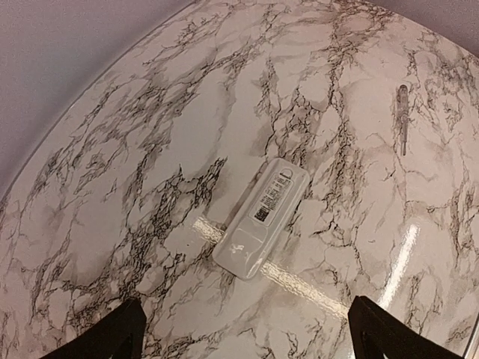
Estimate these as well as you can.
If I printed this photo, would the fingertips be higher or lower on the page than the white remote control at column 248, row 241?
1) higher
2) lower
2
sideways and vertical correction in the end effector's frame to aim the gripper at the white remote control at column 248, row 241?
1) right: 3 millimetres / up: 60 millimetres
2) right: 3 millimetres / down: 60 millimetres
2
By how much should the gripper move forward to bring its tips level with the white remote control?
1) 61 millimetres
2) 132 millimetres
2
